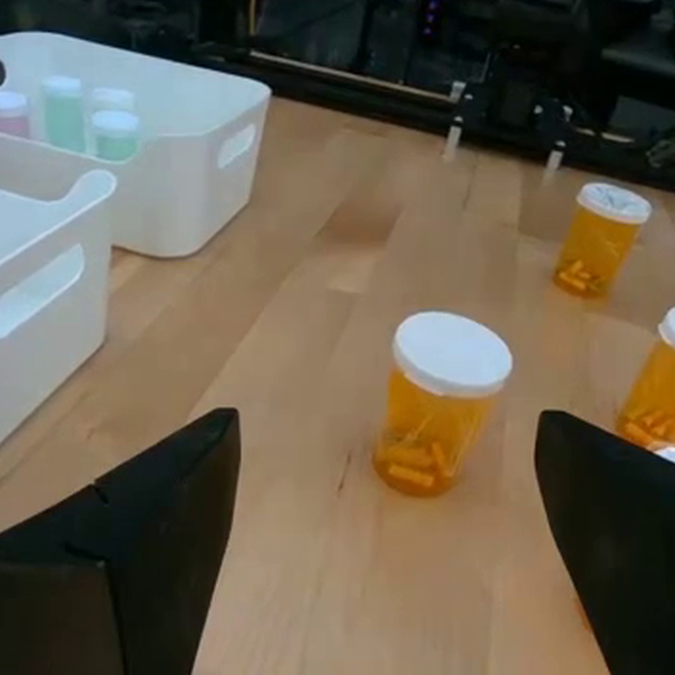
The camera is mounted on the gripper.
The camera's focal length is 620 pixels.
Tell me how much farther the gripper must advance to line up with the small bottle at (x=64, y=88).
13.4 in

Tell me the horizontal and vertical moves to align the end effector with the small bottle at (x=64, y=88).
7.4 in left; 2.8 in up

